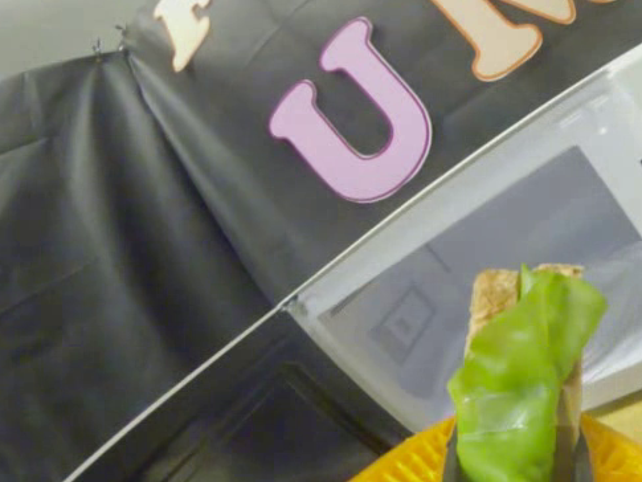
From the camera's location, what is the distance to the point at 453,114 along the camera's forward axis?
61.5 centimetres

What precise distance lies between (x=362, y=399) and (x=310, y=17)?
2.376ft

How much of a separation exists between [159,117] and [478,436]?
1208mm

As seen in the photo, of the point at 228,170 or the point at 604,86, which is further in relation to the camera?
the point at 228,170

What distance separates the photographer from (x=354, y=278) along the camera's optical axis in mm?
343

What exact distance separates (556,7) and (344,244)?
2.022ft

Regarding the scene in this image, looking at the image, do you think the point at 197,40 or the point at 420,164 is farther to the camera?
the point at 197,40

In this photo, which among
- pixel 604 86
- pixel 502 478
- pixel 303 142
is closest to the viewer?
pixel 502 478

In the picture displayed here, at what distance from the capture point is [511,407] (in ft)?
0.316

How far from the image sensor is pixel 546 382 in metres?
0.096

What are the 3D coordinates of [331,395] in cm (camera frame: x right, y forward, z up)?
(0.0, 34.0, -14.3)

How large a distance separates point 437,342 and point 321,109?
0.533 metres

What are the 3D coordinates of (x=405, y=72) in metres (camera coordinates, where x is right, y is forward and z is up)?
(0.116, 0.637, 0.309)

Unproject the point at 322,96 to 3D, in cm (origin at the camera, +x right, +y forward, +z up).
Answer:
(-1.6, 76.0, 29.8)

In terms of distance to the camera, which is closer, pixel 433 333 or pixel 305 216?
pixel 433 333

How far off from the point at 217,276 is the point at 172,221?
180 millimetres

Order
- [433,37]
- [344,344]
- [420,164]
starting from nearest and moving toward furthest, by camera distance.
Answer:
[344,344] < [433,37] < [420,164]

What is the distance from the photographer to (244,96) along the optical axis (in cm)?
89.0

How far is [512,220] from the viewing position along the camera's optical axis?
0.554 metres

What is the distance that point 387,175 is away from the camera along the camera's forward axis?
29.07 inches

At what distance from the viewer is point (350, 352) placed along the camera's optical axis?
36.7 centimetres

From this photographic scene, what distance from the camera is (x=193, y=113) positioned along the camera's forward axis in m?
1.017

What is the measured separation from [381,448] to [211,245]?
0.766 m
